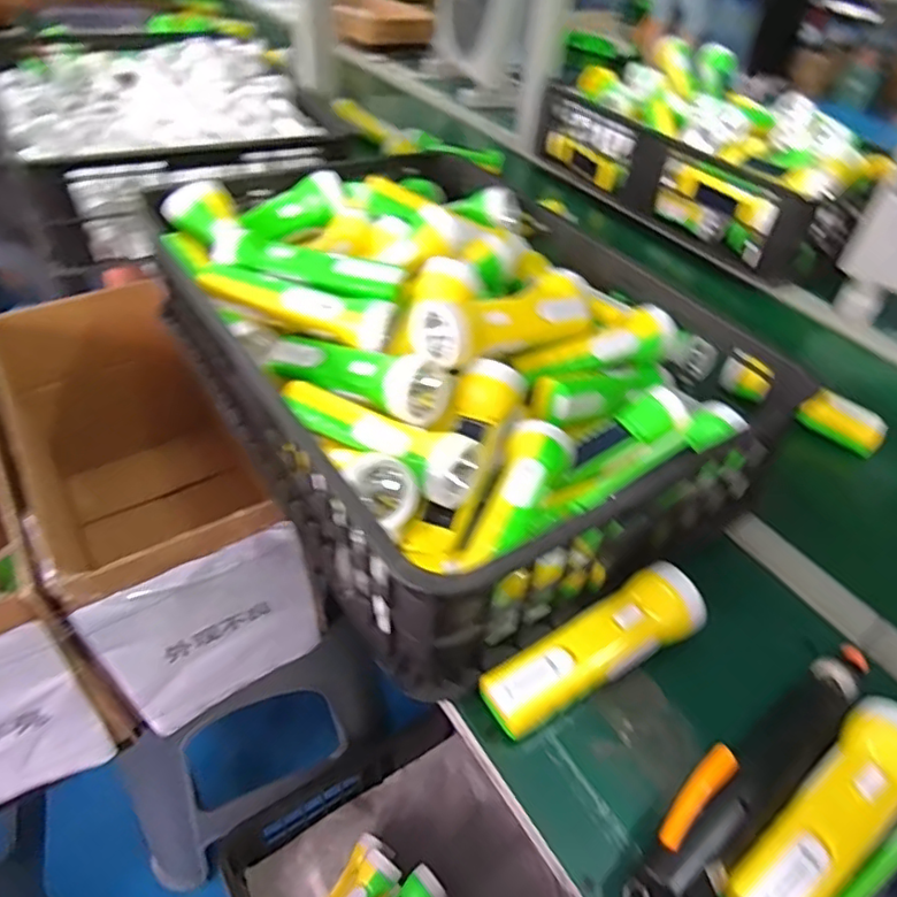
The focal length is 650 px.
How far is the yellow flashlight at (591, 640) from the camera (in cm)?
46.4
